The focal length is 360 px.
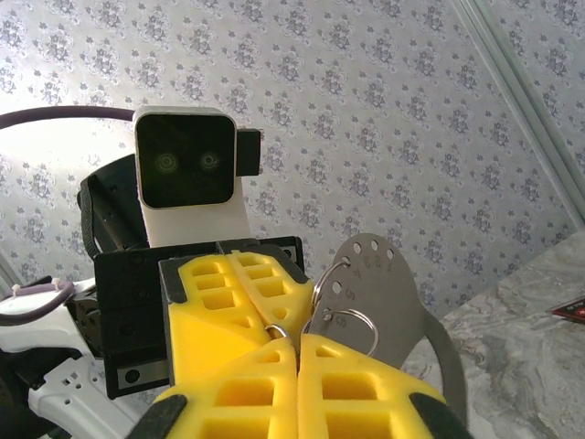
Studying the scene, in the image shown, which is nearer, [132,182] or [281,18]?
[132,182]

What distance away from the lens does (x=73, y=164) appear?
679mm

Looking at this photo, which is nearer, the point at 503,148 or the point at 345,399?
the point at 345,399

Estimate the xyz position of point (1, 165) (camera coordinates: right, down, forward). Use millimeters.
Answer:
(-558, -103, 675)

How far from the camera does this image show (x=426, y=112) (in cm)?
69.8

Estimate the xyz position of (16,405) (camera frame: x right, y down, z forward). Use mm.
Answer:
(-303, 203, 387)

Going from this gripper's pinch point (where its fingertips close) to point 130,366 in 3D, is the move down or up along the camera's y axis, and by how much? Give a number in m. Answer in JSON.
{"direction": "down", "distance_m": 0.030}

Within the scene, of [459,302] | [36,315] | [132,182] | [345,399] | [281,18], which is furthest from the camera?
[459,302]

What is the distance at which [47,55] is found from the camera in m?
0.667

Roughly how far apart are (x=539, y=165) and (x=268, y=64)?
576 mm

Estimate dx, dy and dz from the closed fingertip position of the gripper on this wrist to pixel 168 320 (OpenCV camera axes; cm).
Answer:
(-4.1, -0.4, 1.9)

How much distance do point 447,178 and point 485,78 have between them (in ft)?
0.690

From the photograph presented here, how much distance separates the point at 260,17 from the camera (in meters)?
0.677

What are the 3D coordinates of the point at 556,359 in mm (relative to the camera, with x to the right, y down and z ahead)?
(326, 174, 439)

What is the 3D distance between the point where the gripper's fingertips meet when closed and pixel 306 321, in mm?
19

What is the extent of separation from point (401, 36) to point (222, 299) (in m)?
0.724

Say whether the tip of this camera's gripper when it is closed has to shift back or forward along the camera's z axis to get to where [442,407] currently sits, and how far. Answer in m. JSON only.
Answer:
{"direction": "back", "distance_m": 0.034}

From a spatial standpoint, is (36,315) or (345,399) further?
(36,315)

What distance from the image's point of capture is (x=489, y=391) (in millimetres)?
452

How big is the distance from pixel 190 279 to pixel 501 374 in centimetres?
49.5

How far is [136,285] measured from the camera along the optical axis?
154 millimetres

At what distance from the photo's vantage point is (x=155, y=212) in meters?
0.164

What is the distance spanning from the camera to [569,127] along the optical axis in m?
0.650

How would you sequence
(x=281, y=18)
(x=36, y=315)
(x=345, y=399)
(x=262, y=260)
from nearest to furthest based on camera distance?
1. (x=345, y=399)
2. (x=262, y=260)
3. (x=36, y=315)
4. (x=281, y=18)

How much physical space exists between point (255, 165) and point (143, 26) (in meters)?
0.658

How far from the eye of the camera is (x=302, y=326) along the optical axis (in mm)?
108

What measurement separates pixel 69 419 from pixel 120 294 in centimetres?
34.8
